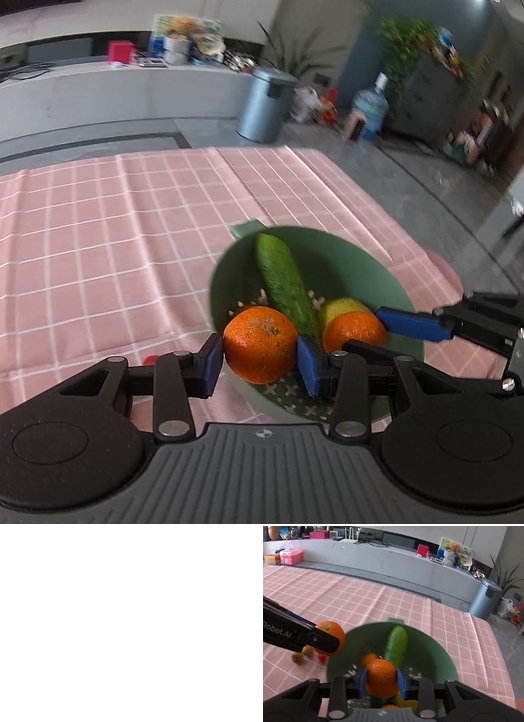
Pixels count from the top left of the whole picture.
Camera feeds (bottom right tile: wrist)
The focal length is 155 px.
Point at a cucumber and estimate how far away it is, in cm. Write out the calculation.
Location: (396, 645)
Edges: (386, 643), (406, 649)
Span in pixels = √((406 − 386)² + (649 − 643)²) = 21 px
Physical span ≈ 3.4 cm
Distance = focal length × physical span / span in pixels = 155 × 3.4 / 21 = 25.1 cm
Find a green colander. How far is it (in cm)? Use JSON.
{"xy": [438, 656], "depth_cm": 25.4}
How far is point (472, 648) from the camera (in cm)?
38.6
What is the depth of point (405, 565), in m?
1.54
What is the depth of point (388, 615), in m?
0.43
